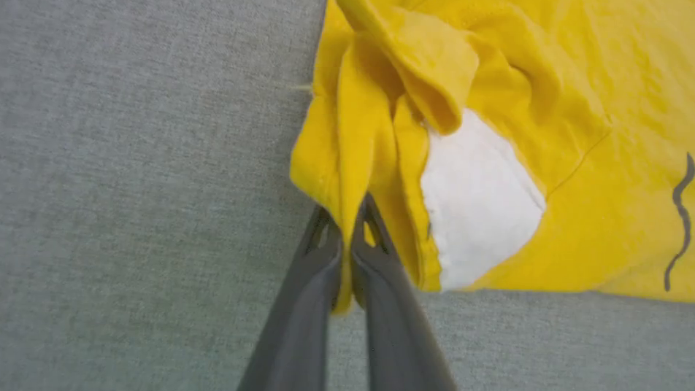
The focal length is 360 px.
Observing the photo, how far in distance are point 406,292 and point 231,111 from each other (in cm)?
9.0

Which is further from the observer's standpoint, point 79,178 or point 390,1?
point 390,1

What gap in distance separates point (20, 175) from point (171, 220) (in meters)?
0.05

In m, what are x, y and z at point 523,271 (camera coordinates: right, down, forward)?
(0.070, 0.030, 0.145)

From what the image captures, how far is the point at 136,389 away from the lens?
0.11 metres

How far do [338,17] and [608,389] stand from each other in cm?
19.9

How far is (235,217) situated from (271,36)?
0.07m

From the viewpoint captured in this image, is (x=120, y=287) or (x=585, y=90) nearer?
(x=120, y=287)

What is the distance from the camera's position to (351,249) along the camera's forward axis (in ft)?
0.28

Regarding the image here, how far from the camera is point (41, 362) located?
3.94 inches

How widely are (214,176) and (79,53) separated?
6.2 centimetres

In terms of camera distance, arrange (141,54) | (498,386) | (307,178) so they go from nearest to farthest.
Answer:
(307,178) → (141,54) → (498,386)

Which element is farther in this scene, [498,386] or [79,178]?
[498,386]

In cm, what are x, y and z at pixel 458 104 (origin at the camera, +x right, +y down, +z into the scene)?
(3.4, -2.8, 11.0)

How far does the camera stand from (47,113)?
10.8 cm

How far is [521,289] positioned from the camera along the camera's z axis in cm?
14.9

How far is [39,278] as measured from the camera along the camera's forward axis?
4.00 inches

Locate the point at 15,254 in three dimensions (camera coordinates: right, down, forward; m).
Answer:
(-0.099, 0.018, 0.100)

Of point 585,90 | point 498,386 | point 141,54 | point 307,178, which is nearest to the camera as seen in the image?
point 307,178

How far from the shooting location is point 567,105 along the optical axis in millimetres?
160

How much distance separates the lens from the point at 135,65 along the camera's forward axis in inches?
4.66

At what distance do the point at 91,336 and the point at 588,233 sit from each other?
0.626ft

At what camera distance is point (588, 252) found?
0.15 metres
